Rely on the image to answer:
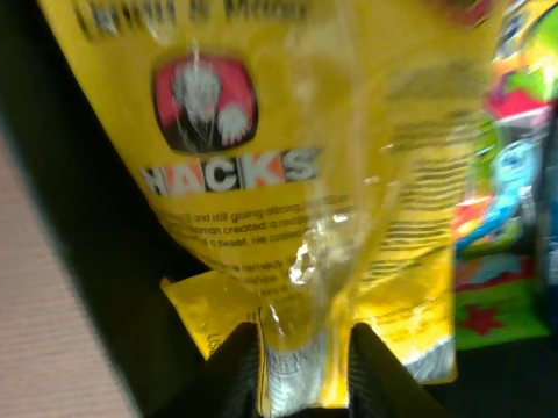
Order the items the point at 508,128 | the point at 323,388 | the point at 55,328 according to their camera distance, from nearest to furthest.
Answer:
the point at 323,388 → the point at 508,128 → the point at 55,328

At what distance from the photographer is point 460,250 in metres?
0.149

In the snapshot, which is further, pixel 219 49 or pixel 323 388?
pixel 323 388

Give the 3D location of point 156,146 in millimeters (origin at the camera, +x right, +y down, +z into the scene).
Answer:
(-23, -11, 71)

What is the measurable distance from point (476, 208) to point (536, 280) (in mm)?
47

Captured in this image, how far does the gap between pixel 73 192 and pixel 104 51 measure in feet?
0.095

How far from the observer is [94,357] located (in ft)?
0.605

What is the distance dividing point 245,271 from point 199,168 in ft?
0.077

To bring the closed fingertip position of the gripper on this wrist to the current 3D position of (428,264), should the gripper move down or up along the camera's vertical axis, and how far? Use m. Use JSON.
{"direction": "up", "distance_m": 0.019}

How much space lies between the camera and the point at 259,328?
3.36 inches

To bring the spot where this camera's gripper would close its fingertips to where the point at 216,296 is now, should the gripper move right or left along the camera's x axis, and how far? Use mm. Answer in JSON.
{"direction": "left", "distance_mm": 20}

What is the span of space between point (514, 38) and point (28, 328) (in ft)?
0.740

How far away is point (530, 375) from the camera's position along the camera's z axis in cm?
13.3

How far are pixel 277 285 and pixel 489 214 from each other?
9.8cm

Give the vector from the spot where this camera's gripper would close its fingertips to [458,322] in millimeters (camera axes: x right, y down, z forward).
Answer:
(71, 14, 59)

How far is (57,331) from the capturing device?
177mm

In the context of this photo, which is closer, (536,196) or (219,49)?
(219,49)

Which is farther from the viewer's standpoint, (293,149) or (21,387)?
(21,387)

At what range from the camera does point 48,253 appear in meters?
0.161

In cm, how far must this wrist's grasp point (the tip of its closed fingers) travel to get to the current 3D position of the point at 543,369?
10.4

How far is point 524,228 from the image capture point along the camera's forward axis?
0.144 metres

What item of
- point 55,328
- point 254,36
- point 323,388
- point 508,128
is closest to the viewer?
point 254,36

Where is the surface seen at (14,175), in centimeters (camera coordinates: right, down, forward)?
(-9.9, -1.2, 14.6)

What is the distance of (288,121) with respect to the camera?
0.230ft

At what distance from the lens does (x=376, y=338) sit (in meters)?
0.081

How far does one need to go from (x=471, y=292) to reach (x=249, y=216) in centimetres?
12.5

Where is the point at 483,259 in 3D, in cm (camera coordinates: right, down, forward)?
(8.6, 2.1, 15.3)
